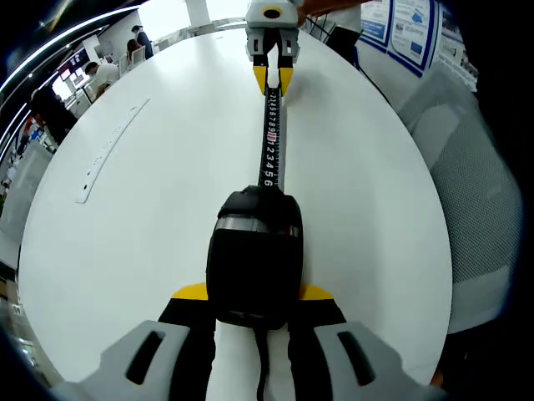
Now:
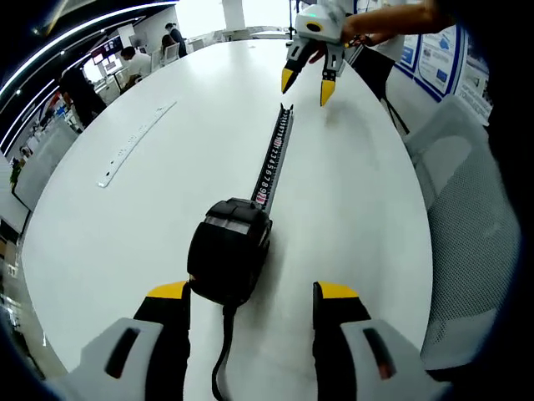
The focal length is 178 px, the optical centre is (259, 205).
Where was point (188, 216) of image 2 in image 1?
[180, 215]
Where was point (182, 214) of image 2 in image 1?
[174, 215]
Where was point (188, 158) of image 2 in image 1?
[171, 152]
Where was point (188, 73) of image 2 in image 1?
[157, 72]
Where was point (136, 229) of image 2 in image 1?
[124, 242]
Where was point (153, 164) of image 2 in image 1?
[132, 166]
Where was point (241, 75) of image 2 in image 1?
[213, 64]
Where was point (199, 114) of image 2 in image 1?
[176, 107]
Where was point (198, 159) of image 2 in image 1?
[182, 151]
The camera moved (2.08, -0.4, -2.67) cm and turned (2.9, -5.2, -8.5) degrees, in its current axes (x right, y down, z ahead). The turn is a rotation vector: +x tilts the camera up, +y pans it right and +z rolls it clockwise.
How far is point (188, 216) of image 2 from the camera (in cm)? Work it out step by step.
Same point in image 1: (180, 215)
Lens distortion: too large to triangulate
Depth ≈ 20.9 cm
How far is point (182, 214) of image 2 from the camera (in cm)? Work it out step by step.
Same point in image 1: (174, 215)
Lens distortion: too large to triangulate
Depth ≈ 21.1 cm
